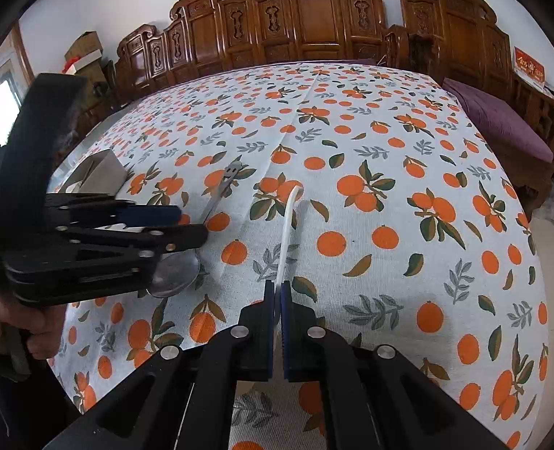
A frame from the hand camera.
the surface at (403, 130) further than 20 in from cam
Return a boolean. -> False
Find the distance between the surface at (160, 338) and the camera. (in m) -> 0.132
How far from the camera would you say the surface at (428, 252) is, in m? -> 0.137
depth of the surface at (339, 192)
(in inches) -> 7.3
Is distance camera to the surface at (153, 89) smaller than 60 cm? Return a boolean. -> False
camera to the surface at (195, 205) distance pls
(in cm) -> 20.9
